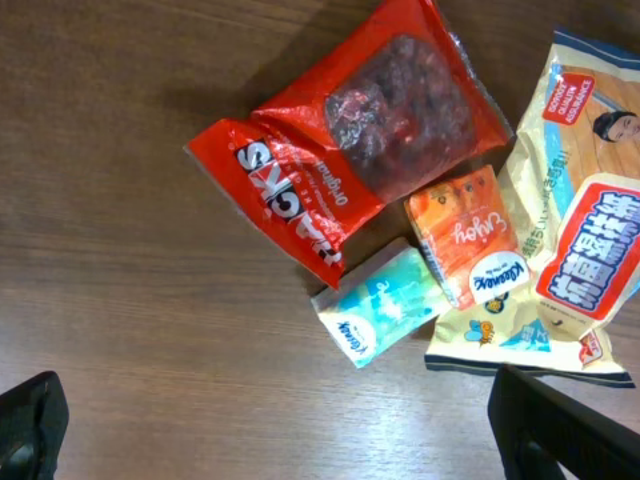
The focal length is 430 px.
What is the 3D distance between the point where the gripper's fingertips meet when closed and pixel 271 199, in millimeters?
165

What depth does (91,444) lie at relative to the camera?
0.295m

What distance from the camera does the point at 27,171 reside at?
0.777 feet

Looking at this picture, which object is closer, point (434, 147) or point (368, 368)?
point (434, 147)

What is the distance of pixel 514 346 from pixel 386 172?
14.9cm

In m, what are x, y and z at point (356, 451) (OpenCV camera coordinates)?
(0.028, 0.166, 0.341)

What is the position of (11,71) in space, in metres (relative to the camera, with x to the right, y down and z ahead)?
(-0.169, -0.093, 0.221)

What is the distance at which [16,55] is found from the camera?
220mm

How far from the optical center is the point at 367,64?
23.1 cm

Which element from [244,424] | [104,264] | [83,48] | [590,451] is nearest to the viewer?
[590,451]

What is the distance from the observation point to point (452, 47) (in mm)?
244

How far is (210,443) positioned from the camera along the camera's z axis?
31.3 centimetres

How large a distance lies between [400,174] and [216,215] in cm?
11.3

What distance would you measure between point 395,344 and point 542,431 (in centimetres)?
24.2

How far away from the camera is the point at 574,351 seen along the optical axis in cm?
29.0

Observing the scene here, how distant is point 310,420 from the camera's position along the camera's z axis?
0.324 m

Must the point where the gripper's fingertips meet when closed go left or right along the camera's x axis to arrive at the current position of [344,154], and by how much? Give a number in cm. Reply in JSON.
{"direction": "right", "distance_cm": 2.3}

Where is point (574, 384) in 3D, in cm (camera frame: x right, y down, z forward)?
(20.2, 11.6, 36.3)

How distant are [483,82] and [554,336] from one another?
0.549 feet

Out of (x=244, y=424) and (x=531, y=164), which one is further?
(x=244, y=424)

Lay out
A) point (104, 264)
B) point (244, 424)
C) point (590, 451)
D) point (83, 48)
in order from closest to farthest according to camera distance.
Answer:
1. point (590, 451)
2. point (83, 48)
3. point (104, 264)
4. point (244, 424)

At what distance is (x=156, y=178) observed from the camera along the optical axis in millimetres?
253

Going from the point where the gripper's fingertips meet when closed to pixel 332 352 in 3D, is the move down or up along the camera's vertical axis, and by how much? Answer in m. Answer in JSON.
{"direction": "down", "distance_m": 0.047}

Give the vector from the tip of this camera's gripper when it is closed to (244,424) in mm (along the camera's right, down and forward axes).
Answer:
(-46, 102, 220)

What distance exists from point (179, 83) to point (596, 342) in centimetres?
31.6

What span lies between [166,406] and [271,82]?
23.0 centimetres

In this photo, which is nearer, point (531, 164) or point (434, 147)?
point (434, 147)
